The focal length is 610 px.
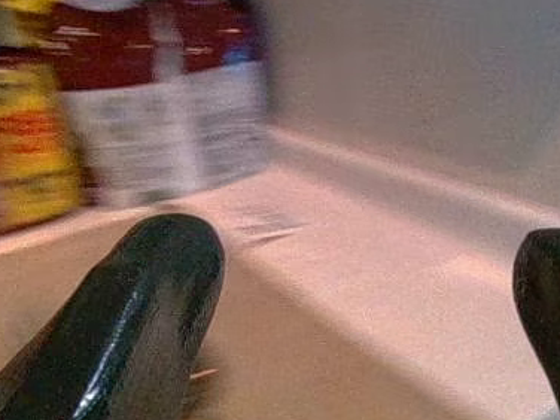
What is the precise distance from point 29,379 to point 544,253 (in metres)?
0.072

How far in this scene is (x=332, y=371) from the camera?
0.837 ft

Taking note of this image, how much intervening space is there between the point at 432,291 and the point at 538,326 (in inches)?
8.42

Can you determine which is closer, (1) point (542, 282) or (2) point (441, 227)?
(1) point (542, 282)

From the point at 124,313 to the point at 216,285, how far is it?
0.034 meters

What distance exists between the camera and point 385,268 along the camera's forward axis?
13.12 inches

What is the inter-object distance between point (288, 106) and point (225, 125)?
0.057 meters

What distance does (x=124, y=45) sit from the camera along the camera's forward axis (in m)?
0.450

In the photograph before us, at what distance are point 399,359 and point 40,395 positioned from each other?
213 millimetres

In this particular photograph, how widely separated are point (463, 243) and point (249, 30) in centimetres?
25.7

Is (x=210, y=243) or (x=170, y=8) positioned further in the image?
(x=170, y=8)

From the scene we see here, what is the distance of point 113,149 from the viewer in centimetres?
46.3

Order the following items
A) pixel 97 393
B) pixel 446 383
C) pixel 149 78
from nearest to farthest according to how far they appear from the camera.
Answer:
pixel 97 393 < pixel 446 383 < pixel 149 78

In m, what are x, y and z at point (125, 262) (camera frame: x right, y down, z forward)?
(-0.020, 0.007, 0.080)

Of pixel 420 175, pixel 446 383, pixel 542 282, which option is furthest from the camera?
pixel 420 175

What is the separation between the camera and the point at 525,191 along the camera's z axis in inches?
12.60

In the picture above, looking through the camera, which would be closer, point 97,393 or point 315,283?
point 97,393

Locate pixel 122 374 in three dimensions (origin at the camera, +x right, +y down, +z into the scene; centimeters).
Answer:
(-1.6, 1.7, 6.5)

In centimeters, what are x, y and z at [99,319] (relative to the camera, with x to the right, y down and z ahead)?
(-2.0, 1.2, 7.0)

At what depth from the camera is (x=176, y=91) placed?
46.9 cm

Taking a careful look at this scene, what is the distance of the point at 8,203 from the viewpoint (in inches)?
17.71

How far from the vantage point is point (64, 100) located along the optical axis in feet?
1.481

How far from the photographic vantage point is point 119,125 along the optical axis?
18.00 inches
